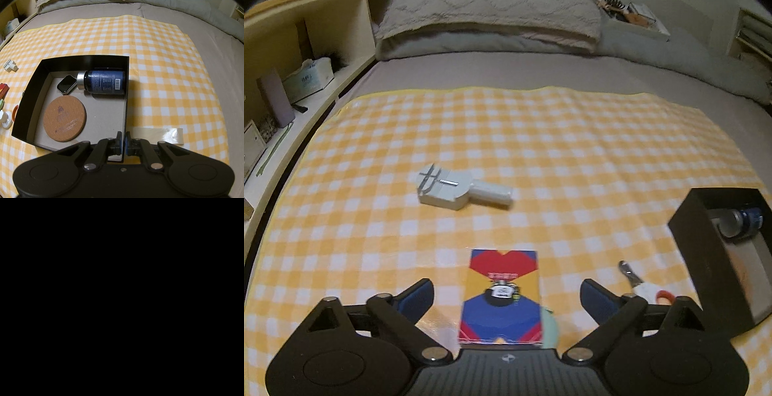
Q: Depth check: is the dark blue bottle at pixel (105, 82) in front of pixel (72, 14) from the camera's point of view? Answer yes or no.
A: yes
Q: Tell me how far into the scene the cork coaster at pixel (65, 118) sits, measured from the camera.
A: Its depth is about 18.5 centimetres.
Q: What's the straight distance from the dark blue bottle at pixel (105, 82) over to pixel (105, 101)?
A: About 4.4 centimetres apart.
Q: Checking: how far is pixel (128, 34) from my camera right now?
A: Maybe 31.3 centimetres.
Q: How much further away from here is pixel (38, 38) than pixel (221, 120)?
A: Approximately 12.2 centimetres.
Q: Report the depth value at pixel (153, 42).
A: 30.4 centimetres or so.
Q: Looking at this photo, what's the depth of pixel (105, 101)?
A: Approximately 21.2 centimetres.
